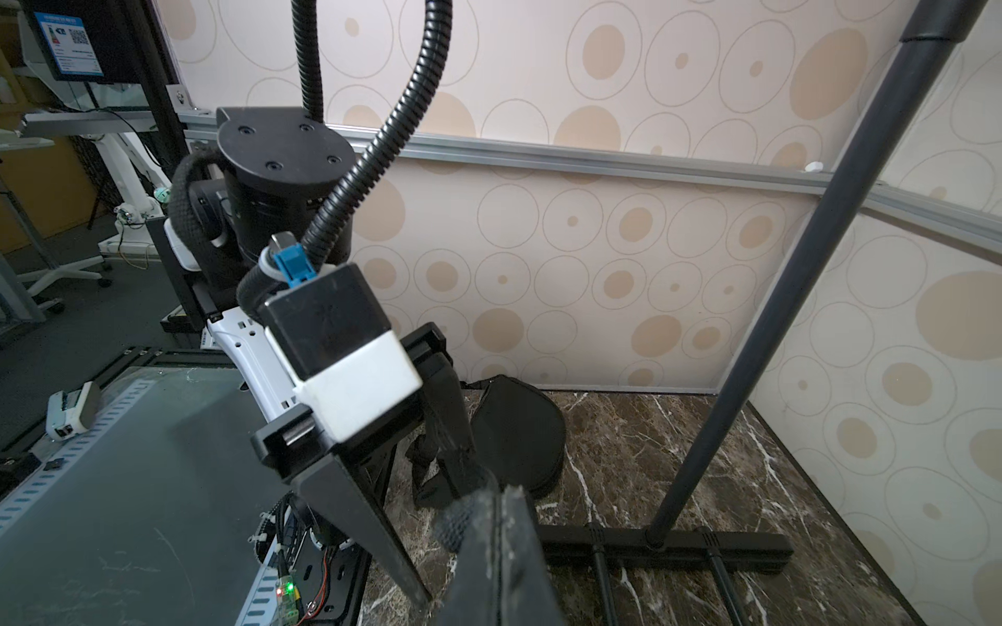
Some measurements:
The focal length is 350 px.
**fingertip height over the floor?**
roughly 41.7 cm

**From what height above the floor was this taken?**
roughly 51.1 cm

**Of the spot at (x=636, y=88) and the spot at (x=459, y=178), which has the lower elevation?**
the spot at (x=459, y=178)

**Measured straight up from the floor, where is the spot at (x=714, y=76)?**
roughly 52.9 cm

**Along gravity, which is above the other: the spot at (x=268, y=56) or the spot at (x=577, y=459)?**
the spot at (x=268, y=56)

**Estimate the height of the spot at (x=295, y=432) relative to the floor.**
roughly 37.2 cm

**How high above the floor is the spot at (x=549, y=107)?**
roughly 47.3 cm

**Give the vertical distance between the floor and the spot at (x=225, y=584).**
roughly 0.0 cm

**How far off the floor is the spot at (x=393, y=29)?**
roughly 53.9 cm

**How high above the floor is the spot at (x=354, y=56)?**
roughly 50.7 cm

